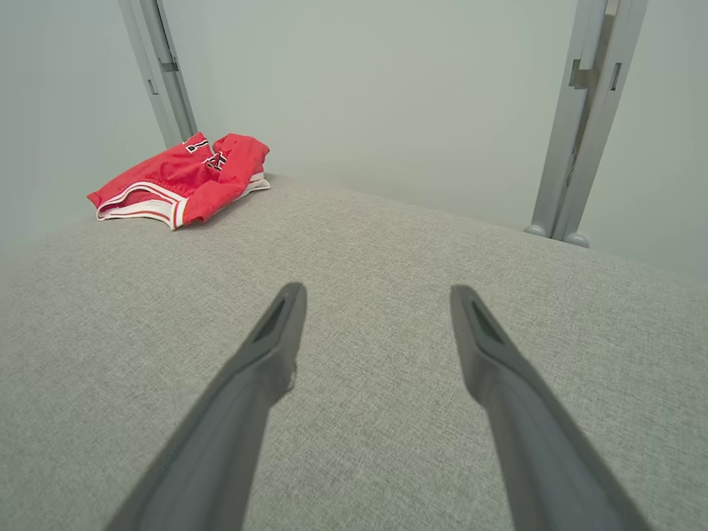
Question: I wonder if the garment at (177,181) is further away from the camera than the spot at pixel (510,193). Reply YES or NO.
Answer: NO

Question: Tell me the distance from the viewpoint to the spot at pixel (201,364). Measure in inches. Tell me briefly.
Answer: 9.8in.

Question: In terms of distance from the camera, does the spot at pixel (664,279) exceed the spot at pixel (590,48)? Reply YES or NO.
Answer: NO

Question: How far off is the spot at pixel (435,438) from whoever took this picture? Measure in inches. Tell me briefly.
Answer: Looks like 7.5in.

